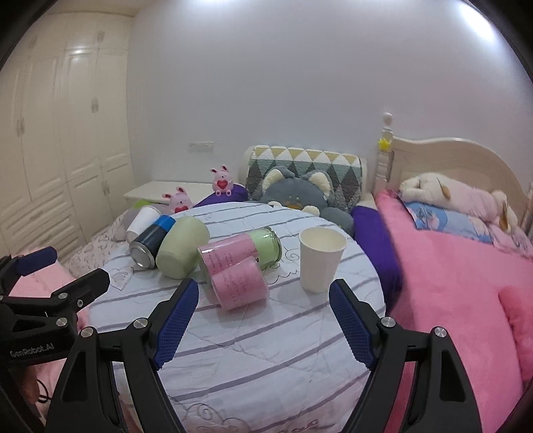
Between the white paper cup near [142, 217] and the round striped table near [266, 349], how far is it (centimetres)? Roughly is fine. Number only. 37
Please tell me how long the cream paper cup near [320, 257] is. Use centimetres. Roughly is fine. Number only. 10
